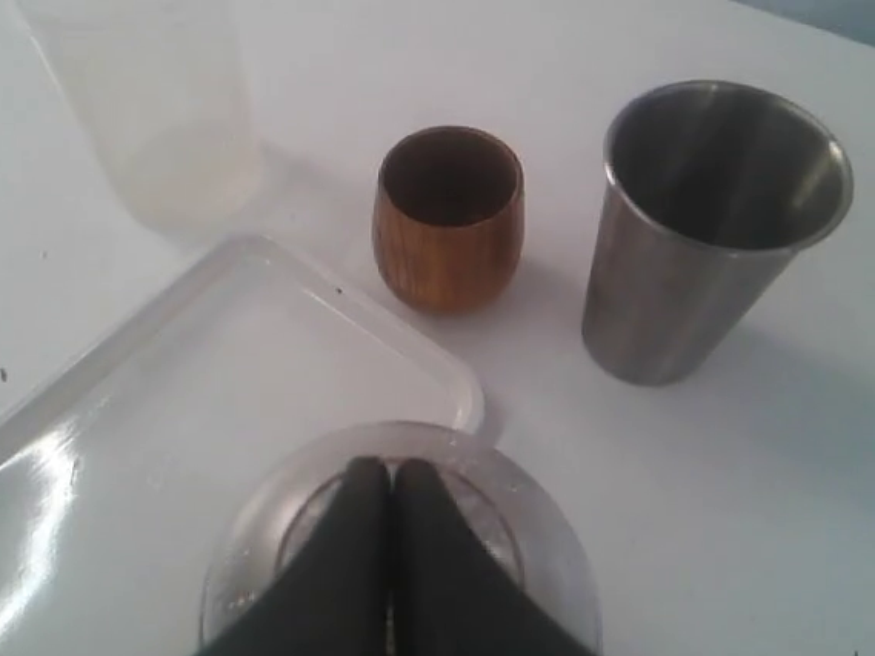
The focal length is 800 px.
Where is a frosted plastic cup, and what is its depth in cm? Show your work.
Location: (154, 115)
Opposite edges: (88, 134), (241, 58)
Apparent size = √((241 - 88)² + (134 - 58)²) = 171 px
True size ≈ 8.5 cm
Depth = focal length · true size / apparent size = 800 · 8.5 / 171 = 39.8 cm
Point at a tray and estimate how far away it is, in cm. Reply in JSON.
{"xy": [169, 446], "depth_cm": 36.7}
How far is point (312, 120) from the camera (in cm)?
49.4
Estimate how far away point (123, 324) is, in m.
0.39
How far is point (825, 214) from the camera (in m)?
0.30
